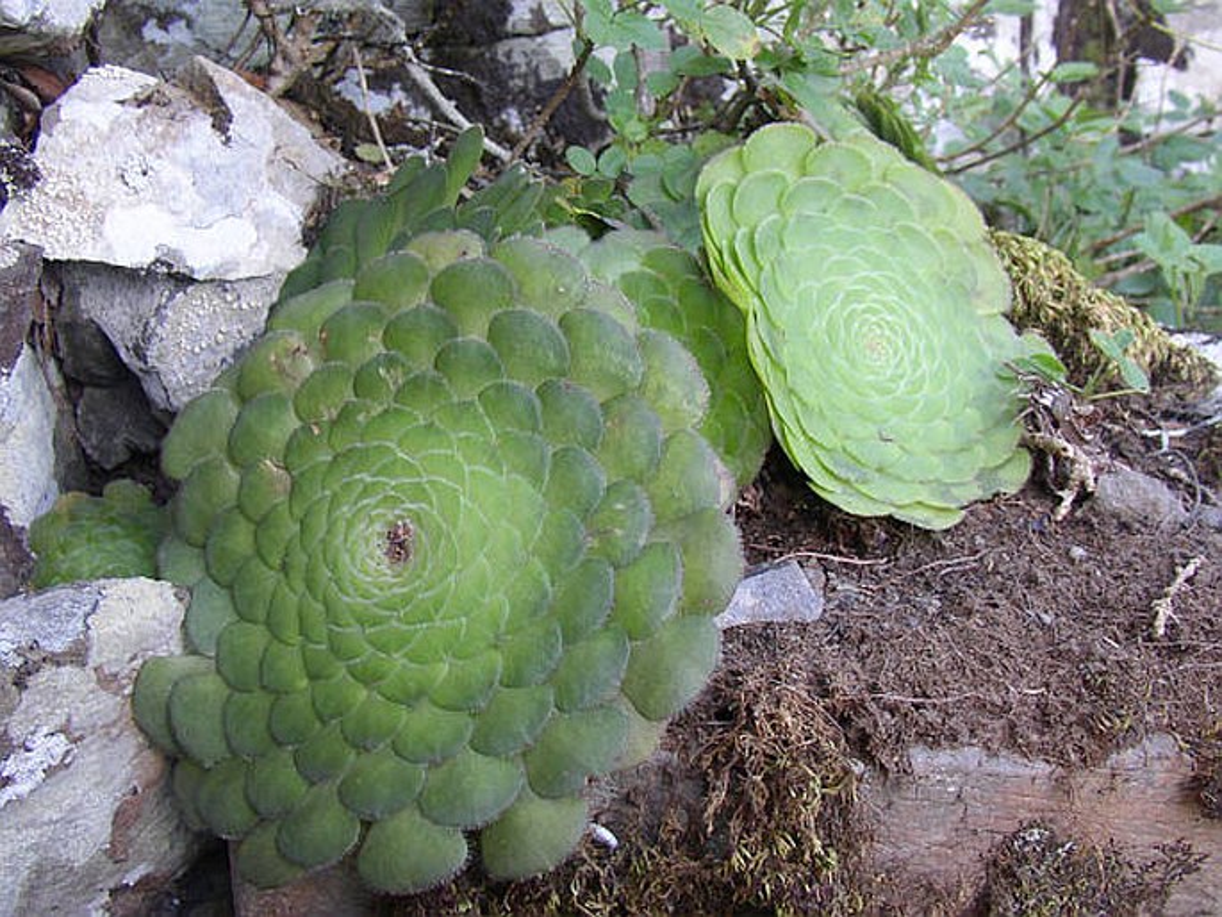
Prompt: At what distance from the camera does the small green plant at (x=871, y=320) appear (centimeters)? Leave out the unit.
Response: 98.4

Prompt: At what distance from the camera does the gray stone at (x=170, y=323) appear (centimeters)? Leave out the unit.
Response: 99.4

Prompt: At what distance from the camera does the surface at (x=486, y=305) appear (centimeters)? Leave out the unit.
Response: 86.0

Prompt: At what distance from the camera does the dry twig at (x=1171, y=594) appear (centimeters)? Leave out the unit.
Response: 96.8

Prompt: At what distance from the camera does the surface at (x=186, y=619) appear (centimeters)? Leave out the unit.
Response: 87.4

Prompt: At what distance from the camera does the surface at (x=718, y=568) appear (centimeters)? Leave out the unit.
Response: 83.8

